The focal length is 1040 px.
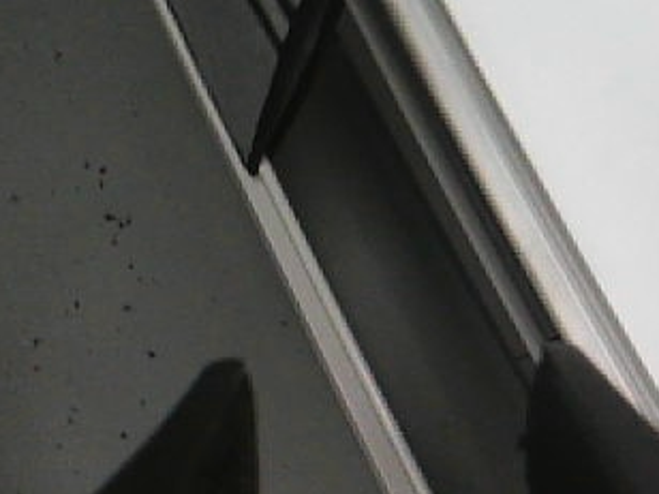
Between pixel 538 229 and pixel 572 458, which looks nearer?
pixel 572 458

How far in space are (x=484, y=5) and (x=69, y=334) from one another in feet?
2.778

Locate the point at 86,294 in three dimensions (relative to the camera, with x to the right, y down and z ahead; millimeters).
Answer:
(-254, 48, 1133)

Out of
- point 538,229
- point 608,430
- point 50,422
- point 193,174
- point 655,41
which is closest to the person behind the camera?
point 608,430

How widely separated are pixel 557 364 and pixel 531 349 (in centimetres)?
37.1

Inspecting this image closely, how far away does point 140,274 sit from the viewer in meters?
1.151

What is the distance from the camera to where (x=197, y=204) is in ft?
3.893

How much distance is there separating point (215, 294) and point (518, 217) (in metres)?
0.833

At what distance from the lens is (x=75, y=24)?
3.989 feet

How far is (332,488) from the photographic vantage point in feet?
3.707

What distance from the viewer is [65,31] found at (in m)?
1.211

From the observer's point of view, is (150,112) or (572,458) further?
(150,112)

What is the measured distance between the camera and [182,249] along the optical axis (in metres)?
1.169

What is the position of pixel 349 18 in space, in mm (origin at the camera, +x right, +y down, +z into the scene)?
(10, -114, 517)

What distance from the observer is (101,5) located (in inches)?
48.37

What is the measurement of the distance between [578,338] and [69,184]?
900mm

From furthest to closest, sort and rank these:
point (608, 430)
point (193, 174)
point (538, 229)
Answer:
point (193, 174) → point (538, 229) → point (608, 430)

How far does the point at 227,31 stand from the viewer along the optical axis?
660 mm

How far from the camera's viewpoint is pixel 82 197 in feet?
3.813

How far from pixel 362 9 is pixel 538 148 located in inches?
6.70

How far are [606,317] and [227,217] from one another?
87.4 cm

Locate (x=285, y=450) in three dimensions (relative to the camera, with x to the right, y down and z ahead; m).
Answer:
(-0.045, 0.211, 1.131)

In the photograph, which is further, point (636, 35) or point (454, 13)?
point (454, 13)
